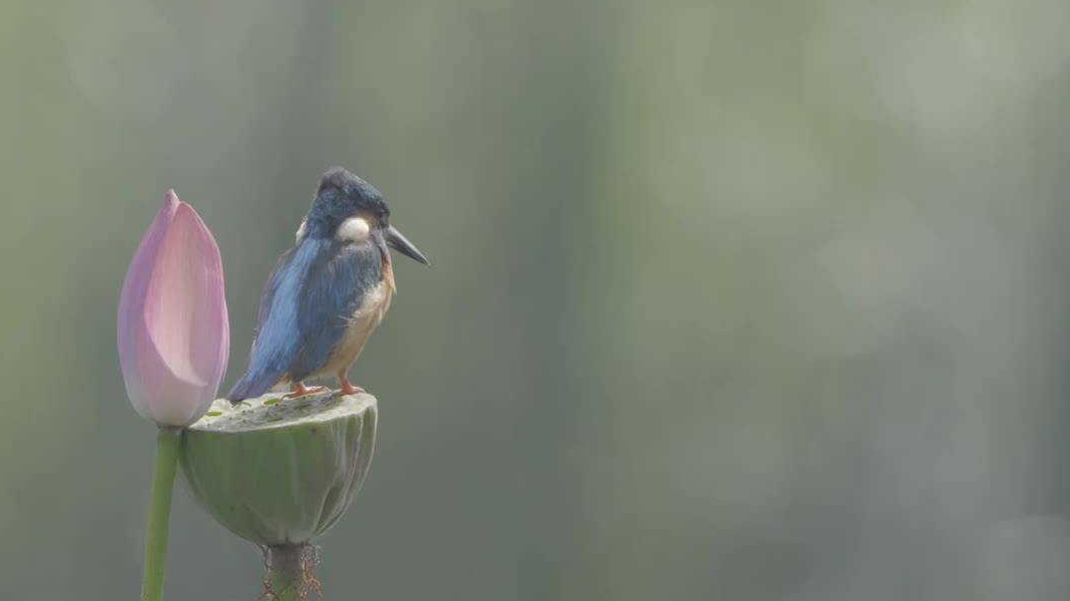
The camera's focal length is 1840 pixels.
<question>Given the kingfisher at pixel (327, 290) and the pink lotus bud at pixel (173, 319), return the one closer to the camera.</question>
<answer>the pink lotus bud</answer>
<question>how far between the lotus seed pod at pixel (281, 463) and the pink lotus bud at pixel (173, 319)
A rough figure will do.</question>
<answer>0.09 m</answer>
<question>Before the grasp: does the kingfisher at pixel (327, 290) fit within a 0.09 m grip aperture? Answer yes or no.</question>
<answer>yes</answer>
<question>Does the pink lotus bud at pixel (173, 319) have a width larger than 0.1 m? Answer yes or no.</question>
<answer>no</answer>
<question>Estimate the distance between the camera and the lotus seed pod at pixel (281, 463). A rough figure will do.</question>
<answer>0.87 m</answer>
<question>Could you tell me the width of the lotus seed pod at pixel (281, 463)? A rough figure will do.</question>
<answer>0.09 m</answer>
